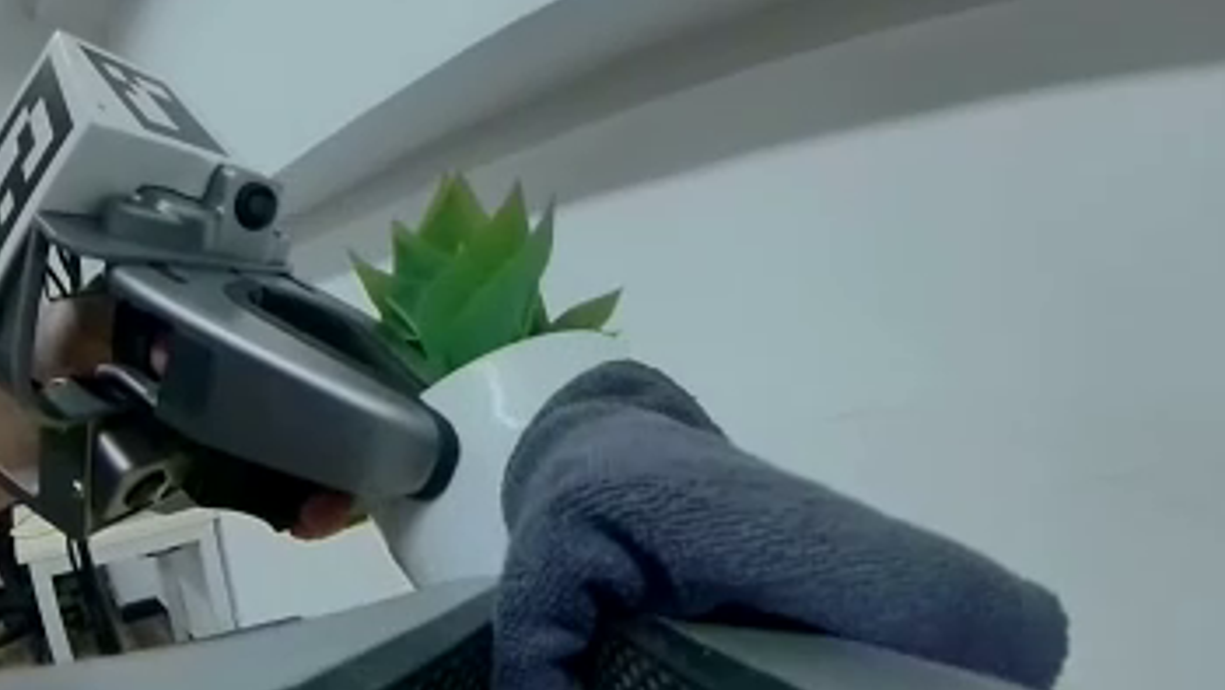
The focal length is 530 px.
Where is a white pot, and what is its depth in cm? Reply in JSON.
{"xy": [453, 534], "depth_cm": 12.4}
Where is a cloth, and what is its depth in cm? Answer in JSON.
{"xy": [796, 555], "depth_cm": 8.1}
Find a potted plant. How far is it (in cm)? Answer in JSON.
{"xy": [460, 309], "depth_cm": 15.7}
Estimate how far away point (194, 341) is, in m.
0.115
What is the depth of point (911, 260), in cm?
44.4
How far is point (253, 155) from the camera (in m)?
0.837
